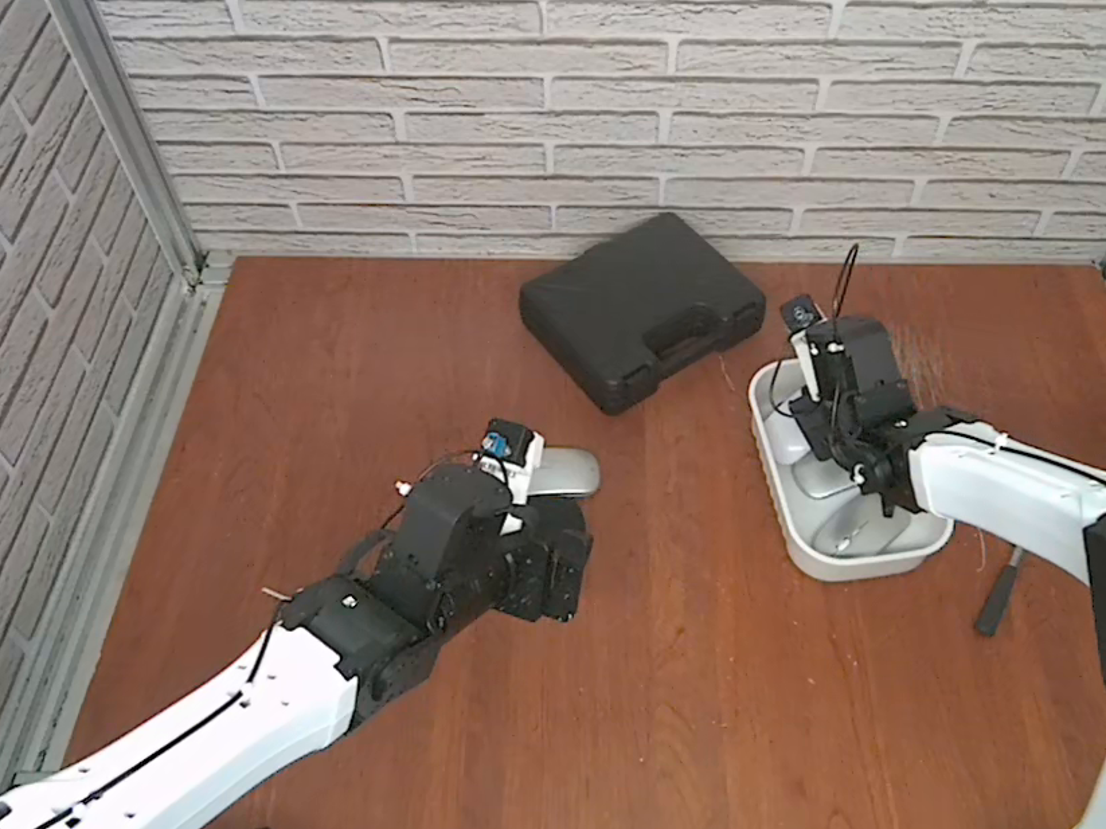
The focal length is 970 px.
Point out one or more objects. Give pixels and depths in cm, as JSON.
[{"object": "black plastic tool case", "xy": [622, 315], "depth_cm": 111.2}]
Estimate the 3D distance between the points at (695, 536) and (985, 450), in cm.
39.6
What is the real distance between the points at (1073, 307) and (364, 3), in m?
0.899
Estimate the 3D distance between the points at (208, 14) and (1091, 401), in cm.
104.8
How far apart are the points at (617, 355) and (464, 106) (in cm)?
33.0
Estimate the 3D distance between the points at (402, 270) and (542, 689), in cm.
57.3
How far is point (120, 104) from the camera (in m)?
1.059
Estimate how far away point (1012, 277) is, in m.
1.226
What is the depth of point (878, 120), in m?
1.113
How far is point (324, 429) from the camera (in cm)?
107.5
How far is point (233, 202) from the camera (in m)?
1.205
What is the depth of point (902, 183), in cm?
117.7
